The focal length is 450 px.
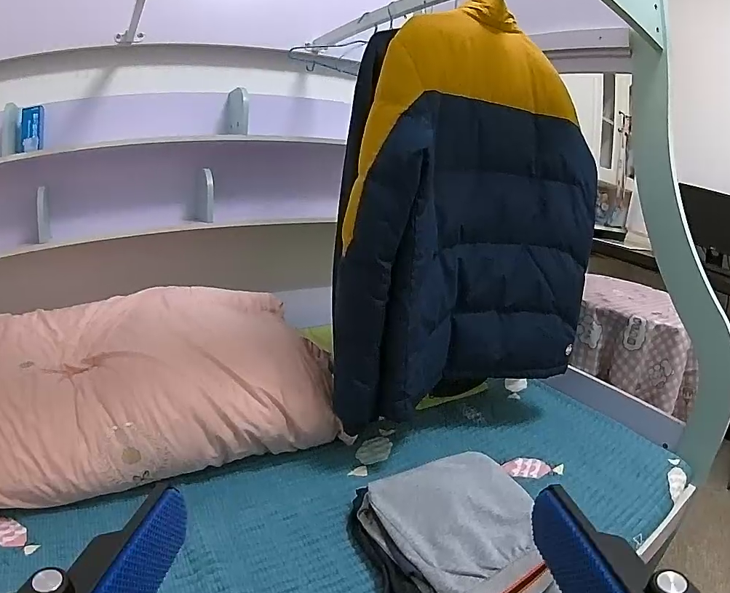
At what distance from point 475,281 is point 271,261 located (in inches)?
28.97

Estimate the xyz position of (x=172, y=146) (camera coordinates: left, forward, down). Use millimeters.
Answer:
(540, 1157, -447)

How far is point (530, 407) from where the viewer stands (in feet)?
3.587

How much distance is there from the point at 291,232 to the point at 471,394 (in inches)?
28.61

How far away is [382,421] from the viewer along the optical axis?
0.999 m

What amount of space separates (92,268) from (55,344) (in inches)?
14.12

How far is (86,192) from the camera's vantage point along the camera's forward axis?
1.052m

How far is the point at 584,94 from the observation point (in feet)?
6.217

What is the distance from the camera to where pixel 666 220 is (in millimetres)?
859

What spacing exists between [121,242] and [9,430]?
662mm

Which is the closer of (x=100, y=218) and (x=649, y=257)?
(x=100, y=218)

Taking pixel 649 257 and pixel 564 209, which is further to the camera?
pixel 649 257

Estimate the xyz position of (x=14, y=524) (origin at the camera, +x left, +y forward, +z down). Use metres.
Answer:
(0.631, 0.536, 0.376)

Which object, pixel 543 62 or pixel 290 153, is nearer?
pixel 543 62

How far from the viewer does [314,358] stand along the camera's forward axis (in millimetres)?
883

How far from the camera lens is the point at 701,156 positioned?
1.820m

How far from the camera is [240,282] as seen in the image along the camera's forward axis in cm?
133.8
